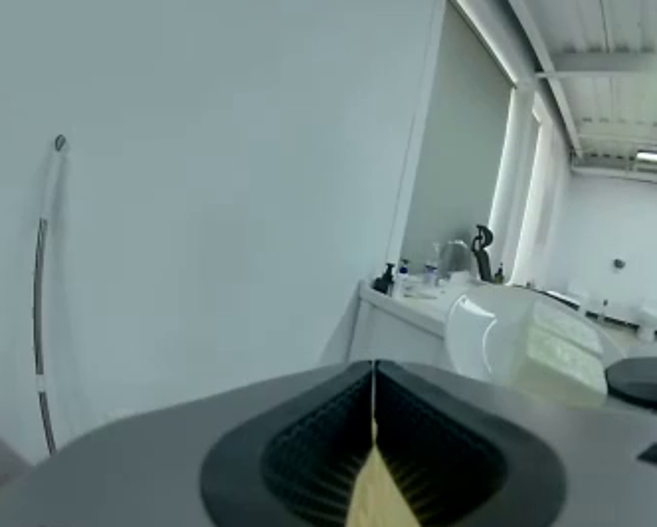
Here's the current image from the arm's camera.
point column 636, row 220 depth - 327 cm
closer: point column 171, row 115 or point column 564, row 256 - point column 171, row 115
direct distance point column 313, row 80–point column 171, row 115 - 45 cm
